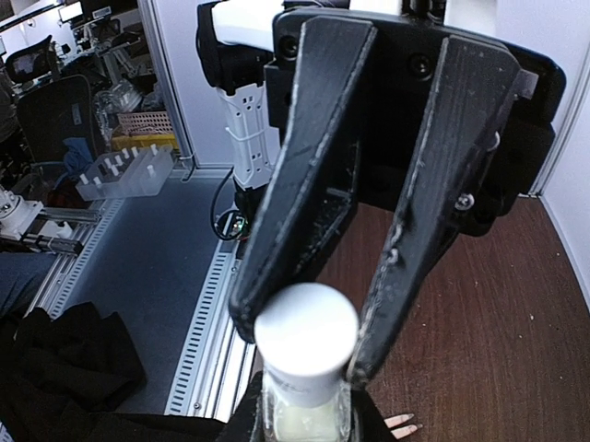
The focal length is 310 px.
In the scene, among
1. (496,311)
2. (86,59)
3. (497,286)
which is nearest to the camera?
(496,311)

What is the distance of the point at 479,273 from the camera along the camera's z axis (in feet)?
1.839

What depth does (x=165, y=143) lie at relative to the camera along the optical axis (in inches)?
33.75

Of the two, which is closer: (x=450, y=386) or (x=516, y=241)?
(x=450, y=386)

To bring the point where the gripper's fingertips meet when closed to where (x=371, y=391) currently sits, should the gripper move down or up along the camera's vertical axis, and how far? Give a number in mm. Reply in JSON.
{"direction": "down", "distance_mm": 215}

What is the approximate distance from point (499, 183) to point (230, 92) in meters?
0.387

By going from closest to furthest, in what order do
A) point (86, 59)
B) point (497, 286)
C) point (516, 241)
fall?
point (497, 286) < point (516, 241) < point (86, 59)

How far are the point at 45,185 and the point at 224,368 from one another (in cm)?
125.5

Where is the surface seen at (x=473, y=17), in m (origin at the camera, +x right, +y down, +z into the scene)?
(0.052, -0.060, 0.070)

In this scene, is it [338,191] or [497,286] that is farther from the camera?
[497,286]

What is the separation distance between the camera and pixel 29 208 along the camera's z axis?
0.717 meters

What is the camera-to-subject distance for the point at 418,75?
76 mm

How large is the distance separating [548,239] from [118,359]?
96.8 centimetres

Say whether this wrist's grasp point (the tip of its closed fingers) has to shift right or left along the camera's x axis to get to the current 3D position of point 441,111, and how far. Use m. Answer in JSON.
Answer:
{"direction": "right", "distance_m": 0.026}

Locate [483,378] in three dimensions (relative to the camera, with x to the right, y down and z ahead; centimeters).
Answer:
(31.0, 26.7, 41.6)

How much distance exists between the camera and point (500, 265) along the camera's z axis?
0.566 meters

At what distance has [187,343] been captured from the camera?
49.9 centimetres

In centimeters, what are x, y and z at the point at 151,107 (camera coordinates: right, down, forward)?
(-44.8, -33.9, 83.7)

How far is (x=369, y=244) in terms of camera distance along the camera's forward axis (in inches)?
24.95

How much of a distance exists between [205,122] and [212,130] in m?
0.030

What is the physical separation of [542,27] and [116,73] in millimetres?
1424

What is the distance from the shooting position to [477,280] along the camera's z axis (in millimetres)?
550

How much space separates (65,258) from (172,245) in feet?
1.049

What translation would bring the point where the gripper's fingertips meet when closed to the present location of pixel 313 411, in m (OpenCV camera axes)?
(0.002, -0.013, -0.033)

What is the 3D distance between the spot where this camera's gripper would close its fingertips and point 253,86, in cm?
41.5

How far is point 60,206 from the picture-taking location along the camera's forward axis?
0.856m
